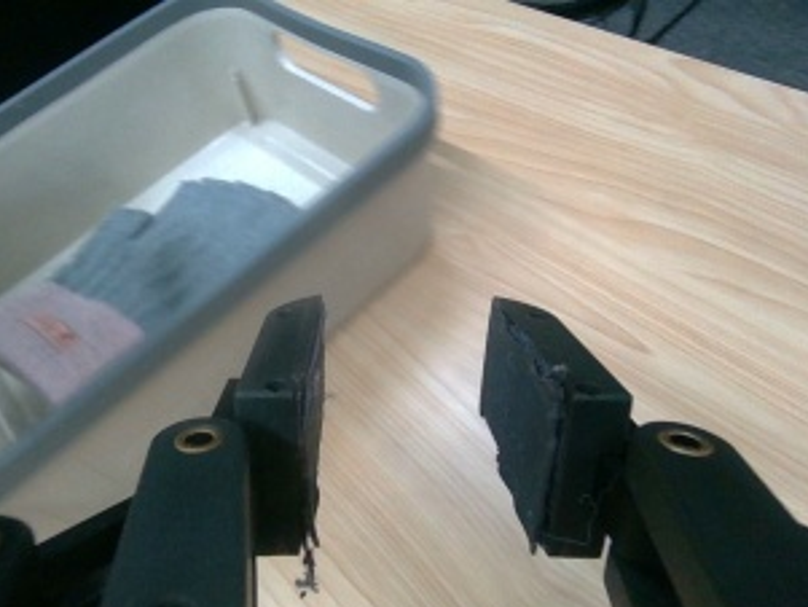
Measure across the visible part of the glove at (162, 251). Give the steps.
True size ≈ 15.1 cm
Edge pixels: (3, 367), (252, 188)
Apparent size = sqrt((252 - 3)^2 + (367 - 188)^2) = 307 px
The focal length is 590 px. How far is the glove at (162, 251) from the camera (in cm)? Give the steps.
Depth = focal length * true size / apparent size = 590 * 15.1 / 307 = 29.0 cm
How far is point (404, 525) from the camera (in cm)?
23.3
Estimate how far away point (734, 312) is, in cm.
25.4
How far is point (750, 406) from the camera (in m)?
0.23
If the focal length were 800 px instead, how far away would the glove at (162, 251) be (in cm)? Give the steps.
Depth = focal length * true size / apparent size = 800 * 15.1 / 307 = 39.3 cm
